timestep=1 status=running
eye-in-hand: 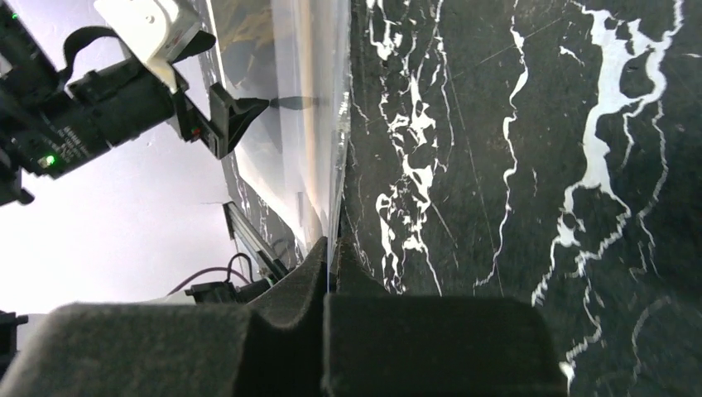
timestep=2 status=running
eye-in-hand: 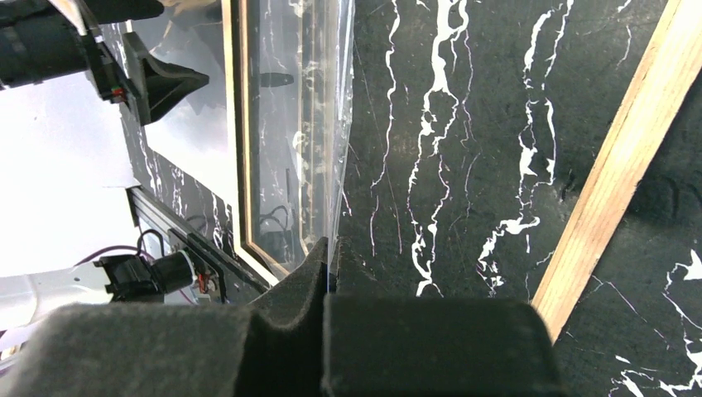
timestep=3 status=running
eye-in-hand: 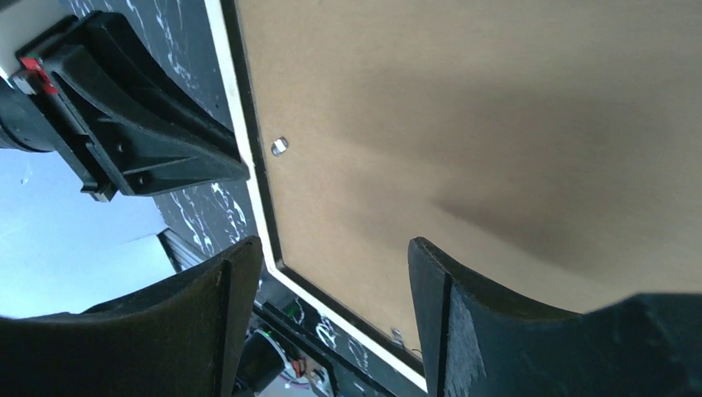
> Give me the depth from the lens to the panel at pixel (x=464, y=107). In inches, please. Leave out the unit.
5.4
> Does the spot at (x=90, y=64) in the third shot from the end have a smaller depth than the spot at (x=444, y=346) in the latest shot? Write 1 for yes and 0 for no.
0
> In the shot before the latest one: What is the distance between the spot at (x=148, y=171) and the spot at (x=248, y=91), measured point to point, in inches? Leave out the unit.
16.6
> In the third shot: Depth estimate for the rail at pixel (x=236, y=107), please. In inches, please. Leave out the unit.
8.9
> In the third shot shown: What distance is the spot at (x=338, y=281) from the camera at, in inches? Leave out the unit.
10.6
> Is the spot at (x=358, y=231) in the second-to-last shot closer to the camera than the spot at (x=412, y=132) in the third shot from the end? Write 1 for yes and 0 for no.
0
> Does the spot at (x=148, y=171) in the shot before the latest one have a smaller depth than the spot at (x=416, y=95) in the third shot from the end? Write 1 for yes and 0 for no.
0
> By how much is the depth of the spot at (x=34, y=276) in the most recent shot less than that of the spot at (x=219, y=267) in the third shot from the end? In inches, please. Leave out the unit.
14.6
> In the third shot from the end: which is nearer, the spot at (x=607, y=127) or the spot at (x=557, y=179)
spot at (x=607, y=127)
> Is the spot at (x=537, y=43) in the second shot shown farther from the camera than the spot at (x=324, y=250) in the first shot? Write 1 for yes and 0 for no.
1
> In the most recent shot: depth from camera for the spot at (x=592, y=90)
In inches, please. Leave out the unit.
4.2
